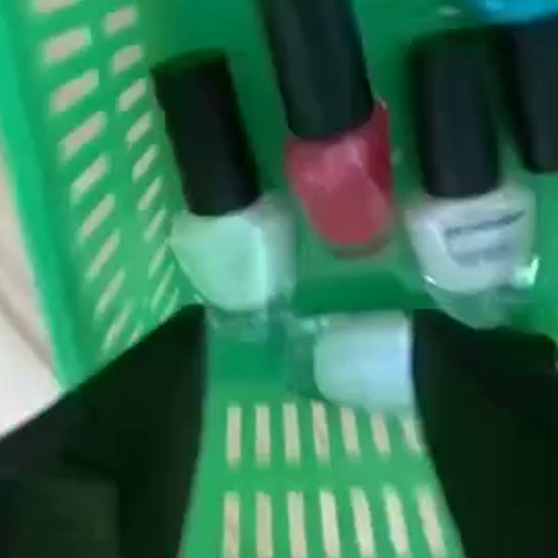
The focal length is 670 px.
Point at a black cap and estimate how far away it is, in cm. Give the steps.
Pixel: (309, 19)
Edges: (271, 47), (358, 29)
Apparent size = √((358 - 271)² + (47 - 29)²) = 89 px
Actual size ≈ 1.6 cm
Distance = focal length · actual size / apparent size = 670 · 1.6 / 89 = 12.0 cm
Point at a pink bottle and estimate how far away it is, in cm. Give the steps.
Pixel: (336, 153)
Edges: (285, 103), (369, 89)
Apparent size = √((369 - 285)² + (103 - 89)²) = 85 px
Actual size ≈ 1.6 cm
Distance = focal length · actual size / apparent size = 670 · 1.6 / 85 = 12.6 cm
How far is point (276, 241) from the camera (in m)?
0.14
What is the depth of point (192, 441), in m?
0.09
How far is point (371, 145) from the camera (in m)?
0.13
